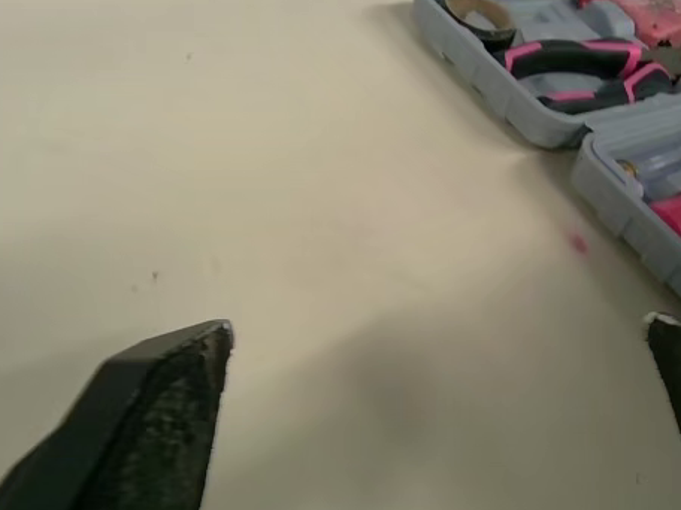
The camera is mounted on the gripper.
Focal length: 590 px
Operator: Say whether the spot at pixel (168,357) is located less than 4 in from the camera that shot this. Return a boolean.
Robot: True
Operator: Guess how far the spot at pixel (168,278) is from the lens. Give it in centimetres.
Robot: About 16.2 cm.
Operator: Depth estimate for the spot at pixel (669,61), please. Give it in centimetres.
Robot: About 28.7 cm.
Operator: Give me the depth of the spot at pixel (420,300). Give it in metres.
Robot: About 0.171 m.
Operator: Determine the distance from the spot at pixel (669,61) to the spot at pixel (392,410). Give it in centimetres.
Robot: About 25.1 cm.
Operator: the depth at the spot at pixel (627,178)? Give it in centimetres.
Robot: About 20.6 cm.
